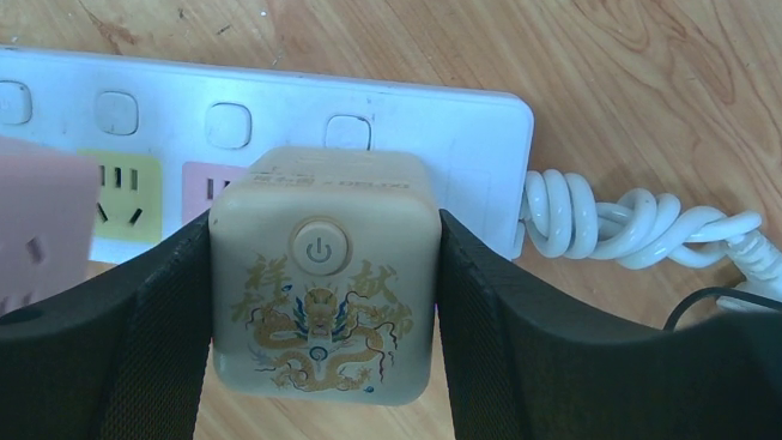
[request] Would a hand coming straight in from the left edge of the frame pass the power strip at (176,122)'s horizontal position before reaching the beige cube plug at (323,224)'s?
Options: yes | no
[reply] yes
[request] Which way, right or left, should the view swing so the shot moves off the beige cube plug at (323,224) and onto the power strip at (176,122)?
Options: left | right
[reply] left
